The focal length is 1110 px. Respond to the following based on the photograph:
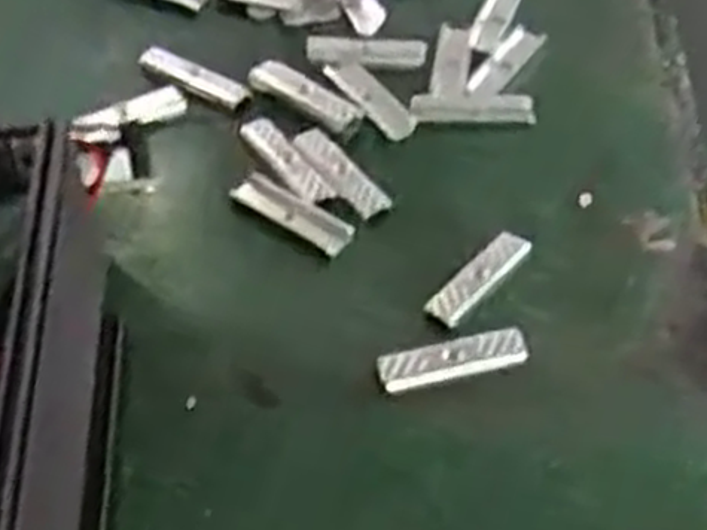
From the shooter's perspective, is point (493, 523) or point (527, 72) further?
point (527, 72)

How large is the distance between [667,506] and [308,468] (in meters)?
0.069

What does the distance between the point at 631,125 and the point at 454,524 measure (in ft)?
0.386

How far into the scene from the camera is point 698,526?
0.202 meters

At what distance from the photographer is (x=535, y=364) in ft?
0.736

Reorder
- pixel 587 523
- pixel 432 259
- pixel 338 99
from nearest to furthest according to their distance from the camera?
1. pixel 587 523
2. pixel 432 259
3. pixel 338 99

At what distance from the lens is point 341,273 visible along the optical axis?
24.6 centimetres

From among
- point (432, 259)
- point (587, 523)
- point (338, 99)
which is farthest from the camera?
point (338, 99)

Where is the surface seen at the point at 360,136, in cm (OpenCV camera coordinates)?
(0.2, -3.1, 27.1)

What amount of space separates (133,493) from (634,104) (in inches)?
6.16

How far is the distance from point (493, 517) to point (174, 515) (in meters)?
0.059

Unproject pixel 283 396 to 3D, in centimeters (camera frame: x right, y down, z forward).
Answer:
(-1.4, 2.6, 22.1)

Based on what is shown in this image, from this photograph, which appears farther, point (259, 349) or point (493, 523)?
point (259, 349)

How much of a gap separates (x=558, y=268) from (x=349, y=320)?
0.048 meters

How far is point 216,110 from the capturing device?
0.278 metres

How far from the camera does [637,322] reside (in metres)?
0.230

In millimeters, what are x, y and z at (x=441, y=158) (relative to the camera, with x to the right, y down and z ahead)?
(21, -25, 269)

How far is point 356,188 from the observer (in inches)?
10.17

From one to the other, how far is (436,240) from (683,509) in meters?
0.081

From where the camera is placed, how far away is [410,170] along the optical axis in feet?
0.869

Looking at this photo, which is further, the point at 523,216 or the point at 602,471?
the point at 523,216

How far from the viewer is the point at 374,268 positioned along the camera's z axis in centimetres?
24.6

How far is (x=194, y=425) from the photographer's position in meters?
0.217
